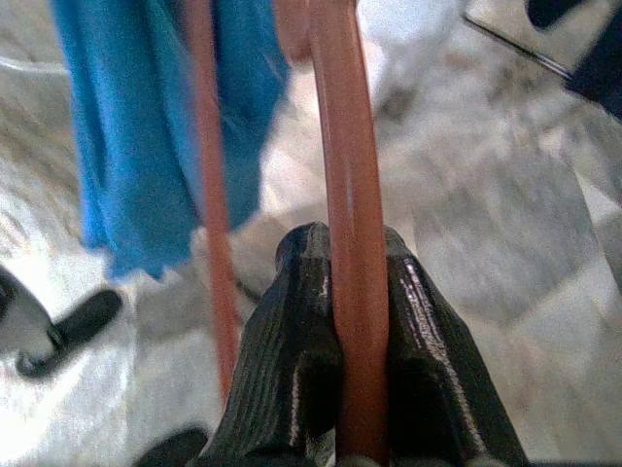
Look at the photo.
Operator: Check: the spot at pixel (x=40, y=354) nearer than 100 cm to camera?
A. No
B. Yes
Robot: B
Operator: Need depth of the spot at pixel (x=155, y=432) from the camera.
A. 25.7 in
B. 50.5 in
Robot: A
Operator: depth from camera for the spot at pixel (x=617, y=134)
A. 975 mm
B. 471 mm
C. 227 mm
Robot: A
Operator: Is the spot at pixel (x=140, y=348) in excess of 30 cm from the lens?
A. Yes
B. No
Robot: A
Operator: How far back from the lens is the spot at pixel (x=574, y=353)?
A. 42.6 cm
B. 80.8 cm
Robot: B
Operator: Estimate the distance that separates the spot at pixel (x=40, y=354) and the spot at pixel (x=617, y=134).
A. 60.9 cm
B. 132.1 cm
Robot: B
